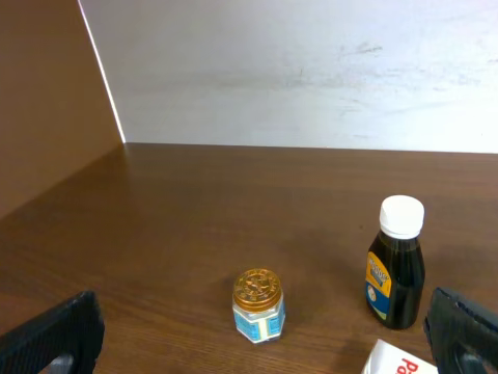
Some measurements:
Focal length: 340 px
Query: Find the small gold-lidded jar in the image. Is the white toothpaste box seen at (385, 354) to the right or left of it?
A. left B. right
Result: B.
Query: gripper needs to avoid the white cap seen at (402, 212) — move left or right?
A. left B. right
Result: A.
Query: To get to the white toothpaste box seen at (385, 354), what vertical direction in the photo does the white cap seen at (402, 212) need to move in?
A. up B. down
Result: B.
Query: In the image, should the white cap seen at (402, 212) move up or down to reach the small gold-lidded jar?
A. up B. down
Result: B.
